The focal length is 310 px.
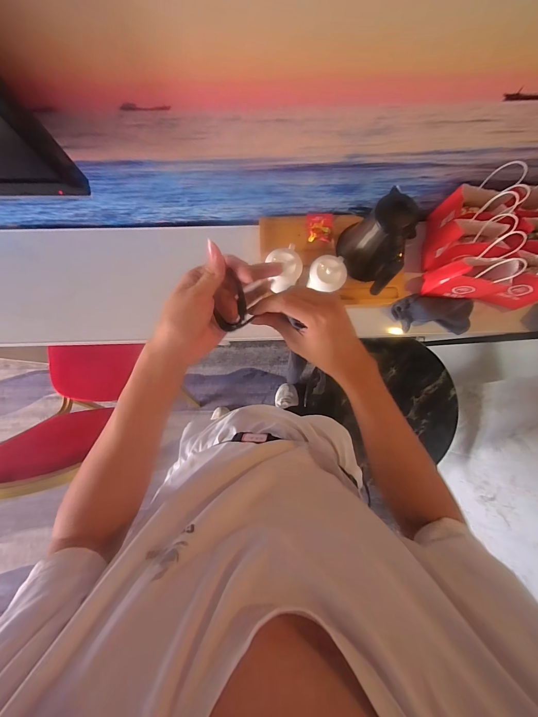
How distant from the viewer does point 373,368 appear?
351mm

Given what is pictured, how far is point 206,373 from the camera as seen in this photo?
56.36 inches

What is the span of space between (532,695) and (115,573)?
0.293 m

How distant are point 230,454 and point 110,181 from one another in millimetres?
615

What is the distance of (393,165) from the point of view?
0.623m

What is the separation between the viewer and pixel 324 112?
51.8 centimetres

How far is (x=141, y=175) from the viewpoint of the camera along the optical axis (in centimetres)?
62.3

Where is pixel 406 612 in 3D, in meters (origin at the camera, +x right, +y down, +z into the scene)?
(0.102, 0.189, 0.228)

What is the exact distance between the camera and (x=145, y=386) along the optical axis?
1.020ft

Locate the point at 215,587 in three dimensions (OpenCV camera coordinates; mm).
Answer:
(-40, 169, 227)

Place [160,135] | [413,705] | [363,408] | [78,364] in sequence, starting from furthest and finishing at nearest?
[78,364]
[160,135]
[363,408]
[413,705]

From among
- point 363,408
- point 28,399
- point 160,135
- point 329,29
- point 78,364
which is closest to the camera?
point 363,408

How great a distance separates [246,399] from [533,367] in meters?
1.043

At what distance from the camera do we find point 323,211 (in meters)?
0.770

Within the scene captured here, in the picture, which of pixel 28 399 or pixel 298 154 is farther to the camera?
pixel 28 399

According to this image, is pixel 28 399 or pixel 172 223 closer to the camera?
pixel 172 223

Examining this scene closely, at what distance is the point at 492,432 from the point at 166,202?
3.519 ft

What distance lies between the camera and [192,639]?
19.3 centimetres

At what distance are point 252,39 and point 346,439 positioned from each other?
2.063ft

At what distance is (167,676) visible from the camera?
176 mm

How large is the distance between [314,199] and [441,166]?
0.266 meters

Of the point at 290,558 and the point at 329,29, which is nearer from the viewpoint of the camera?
the point at 290,558

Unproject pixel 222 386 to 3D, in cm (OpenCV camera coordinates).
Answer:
(-21.8, 13.2, 144.8)
